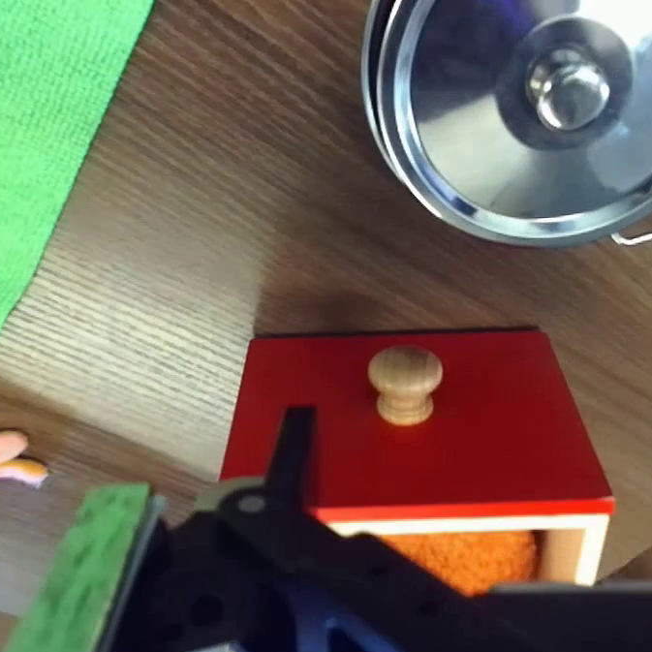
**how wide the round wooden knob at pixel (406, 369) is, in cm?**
Approximately 2.0cm

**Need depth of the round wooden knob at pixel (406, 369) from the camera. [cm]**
Approximately 22.5cm

